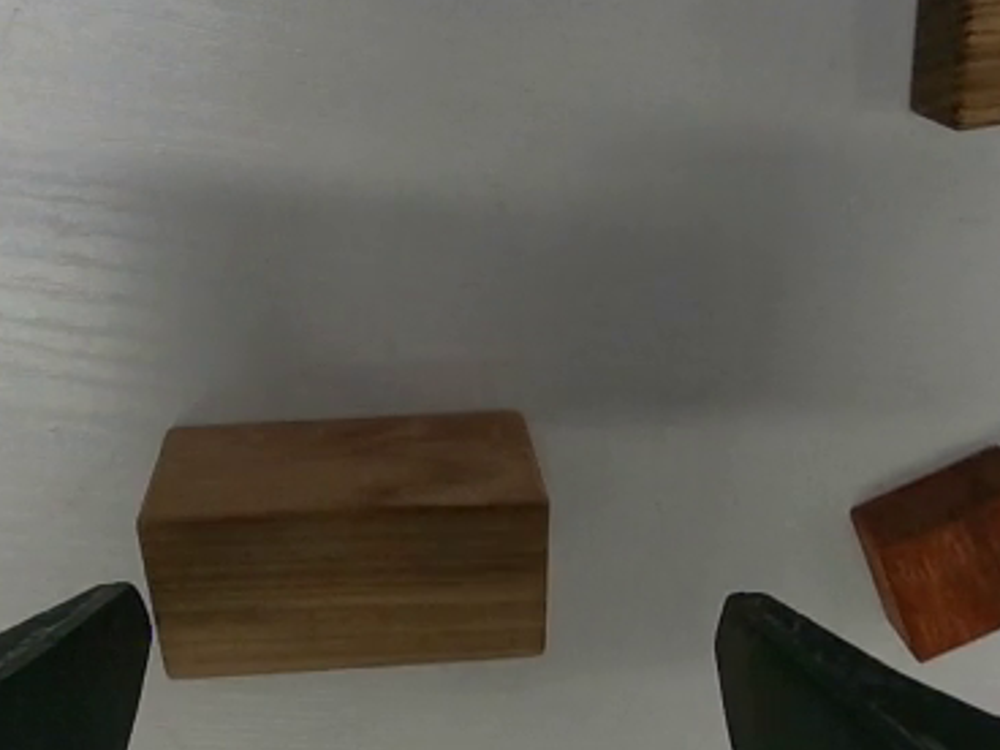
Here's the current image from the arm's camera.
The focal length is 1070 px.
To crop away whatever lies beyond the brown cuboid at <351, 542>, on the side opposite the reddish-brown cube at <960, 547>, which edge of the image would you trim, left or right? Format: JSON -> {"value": "left"}
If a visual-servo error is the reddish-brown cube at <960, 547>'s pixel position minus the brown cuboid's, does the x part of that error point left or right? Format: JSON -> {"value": "right"}
